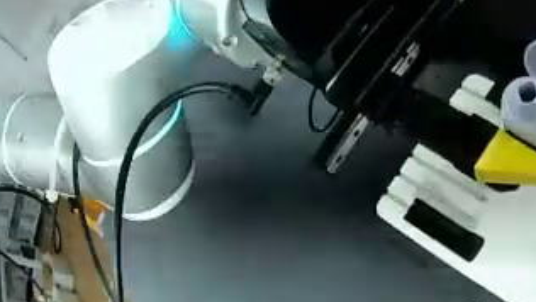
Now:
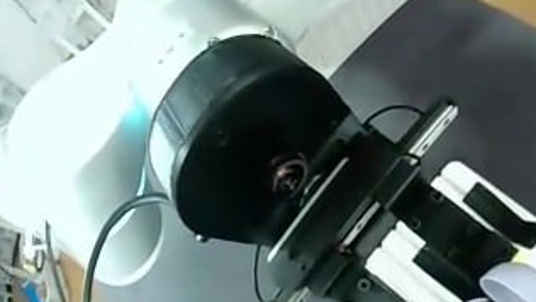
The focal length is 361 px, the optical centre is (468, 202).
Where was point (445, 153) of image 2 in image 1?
[462, 71]
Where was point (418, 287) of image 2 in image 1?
[451, 186]
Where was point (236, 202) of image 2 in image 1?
[316, 5]
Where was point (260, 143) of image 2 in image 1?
out of view
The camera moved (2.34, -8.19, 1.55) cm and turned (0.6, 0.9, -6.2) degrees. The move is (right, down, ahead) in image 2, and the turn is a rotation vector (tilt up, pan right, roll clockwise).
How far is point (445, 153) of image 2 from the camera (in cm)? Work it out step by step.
Same point in image 1: (462, 71)
Lens distortion: too large to triangulate
Estimated depth ~ 32.4 cm
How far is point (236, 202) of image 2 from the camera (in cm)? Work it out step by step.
Same point in image 1: (316, 5)
Lens distortion: too large to triangulate
Estimated depth ~ 10.1 cm
